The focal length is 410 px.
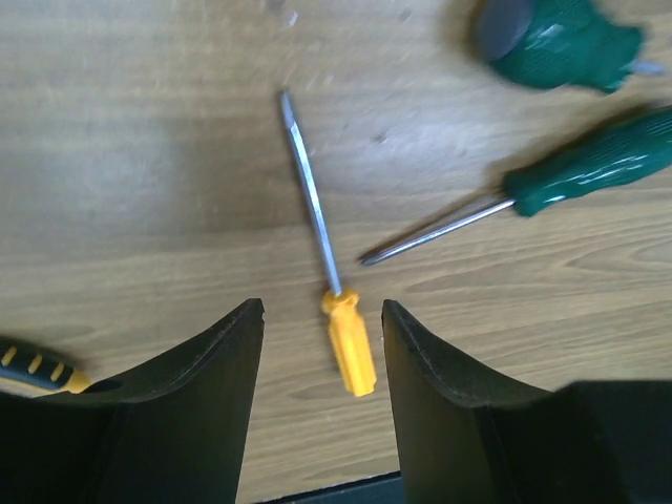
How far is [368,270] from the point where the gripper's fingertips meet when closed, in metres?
0.055

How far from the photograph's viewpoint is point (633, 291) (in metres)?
0.262

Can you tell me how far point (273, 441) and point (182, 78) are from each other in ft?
0.697

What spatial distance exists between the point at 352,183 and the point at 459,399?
4.84 inches

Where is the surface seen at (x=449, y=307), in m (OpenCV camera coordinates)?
(0.062, 0.028, 0.227)

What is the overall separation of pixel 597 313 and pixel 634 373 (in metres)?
0.102

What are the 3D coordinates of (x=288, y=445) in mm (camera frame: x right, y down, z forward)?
(-32, 121, 262)

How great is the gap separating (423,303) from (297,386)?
0.085 metres

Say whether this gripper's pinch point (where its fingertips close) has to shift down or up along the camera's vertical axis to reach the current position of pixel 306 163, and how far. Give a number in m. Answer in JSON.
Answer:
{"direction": "up", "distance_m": 0.055}

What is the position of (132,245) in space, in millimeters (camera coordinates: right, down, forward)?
(-82, -5, 163)

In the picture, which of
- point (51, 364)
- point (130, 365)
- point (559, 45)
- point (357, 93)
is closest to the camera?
point (559, 45)

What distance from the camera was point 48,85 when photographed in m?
0.128

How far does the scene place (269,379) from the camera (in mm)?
225

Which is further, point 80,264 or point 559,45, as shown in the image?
point 80,264

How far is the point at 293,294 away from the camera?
0.645ft

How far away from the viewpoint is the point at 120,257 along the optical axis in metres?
0.165

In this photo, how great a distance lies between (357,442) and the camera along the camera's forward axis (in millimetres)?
279

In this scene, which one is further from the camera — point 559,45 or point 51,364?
point 51,364

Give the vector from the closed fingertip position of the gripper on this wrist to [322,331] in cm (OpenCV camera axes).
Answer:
(-0.2, 2.0, 6.5)

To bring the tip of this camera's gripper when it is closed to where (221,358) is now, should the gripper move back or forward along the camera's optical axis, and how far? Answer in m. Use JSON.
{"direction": "back", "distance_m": 0.052}

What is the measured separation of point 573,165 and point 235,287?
15.7 centimetres

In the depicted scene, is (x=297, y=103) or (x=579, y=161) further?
(x=579, y=161)

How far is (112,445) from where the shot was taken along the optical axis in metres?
0.053

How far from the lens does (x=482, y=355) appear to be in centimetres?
25.9

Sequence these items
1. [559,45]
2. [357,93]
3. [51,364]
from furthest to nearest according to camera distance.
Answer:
[51,364] > [357,93] > [559,45]

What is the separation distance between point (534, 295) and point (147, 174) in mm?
213

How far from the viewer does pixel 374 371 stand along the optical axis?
22.4cm
